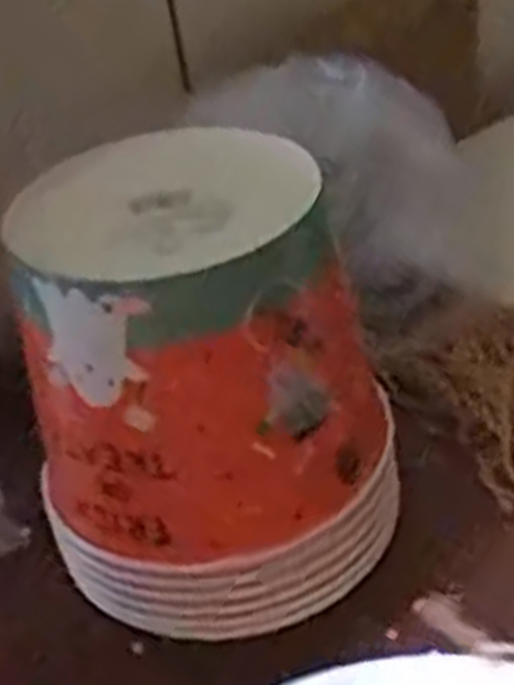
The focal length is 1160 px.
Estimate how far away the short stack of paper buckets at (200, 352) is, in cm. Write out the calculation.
Edge pixels: (200, 128), (200, 639)
Physical span: about 22.4 cm
Span in the image = 639 - 128 = 511 px
Depth = focal length * physical span / span in the image = 1160 * 22.4 / 511 = 50.8 cm
